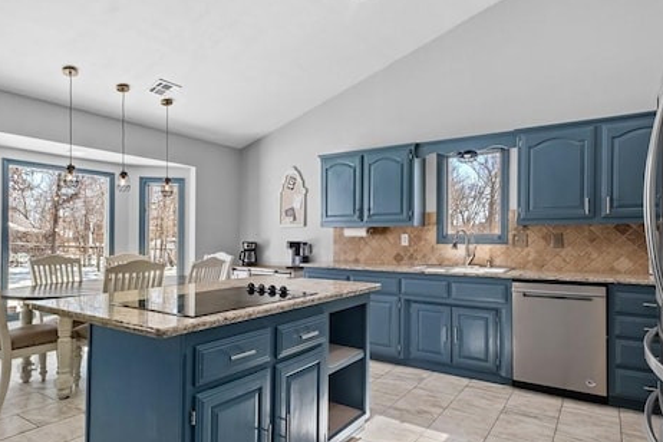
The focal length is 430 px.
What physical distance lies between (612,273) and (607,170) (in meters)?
0.86

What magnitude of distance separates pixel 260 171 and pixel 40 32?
3.12 metres

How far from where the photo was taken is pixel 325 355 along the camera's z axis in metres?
2.16

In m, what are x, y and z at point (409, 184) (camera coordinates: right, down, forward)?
(0.78, -0.35, 4.34)

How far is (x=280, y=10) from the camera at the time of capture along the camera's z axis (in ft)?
11.9

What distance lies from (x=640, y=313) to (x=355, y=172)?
281cm

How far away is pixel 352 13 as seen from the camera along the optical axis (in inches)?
154

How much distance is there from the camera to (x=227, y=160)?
602 cm

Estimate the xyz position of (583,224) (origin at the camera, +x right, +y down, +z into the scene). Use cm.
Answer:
(204, 4, 351)

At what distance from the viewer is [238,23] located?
365 cm

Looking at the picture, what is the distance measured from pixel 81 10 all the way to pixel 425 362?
386 cm

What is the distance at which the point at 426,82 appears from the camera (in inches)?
183

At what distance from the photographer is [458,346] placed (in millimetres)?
3687

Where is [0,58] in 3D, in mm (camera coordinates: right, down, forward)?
(-2515, -1228, 3330)

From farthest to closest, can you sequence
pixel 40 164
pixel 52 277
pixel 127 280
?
pixel 40 164 → pixel 52 277 → pixel 127 280

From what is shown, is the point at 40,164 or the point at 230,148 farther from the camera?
the point at 230,148

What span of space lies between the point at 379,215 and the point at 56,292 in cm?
296

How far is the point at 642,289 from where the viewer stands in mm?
2967

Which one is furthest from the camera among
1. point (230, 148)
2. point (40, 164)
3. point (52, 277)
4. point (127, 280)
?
point (230, 148)

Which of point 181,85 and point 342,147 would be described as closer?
point 181,85

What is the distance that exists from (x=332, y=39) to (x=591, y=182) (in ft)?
8.53

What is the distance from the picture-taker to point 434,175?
4497 millimetres
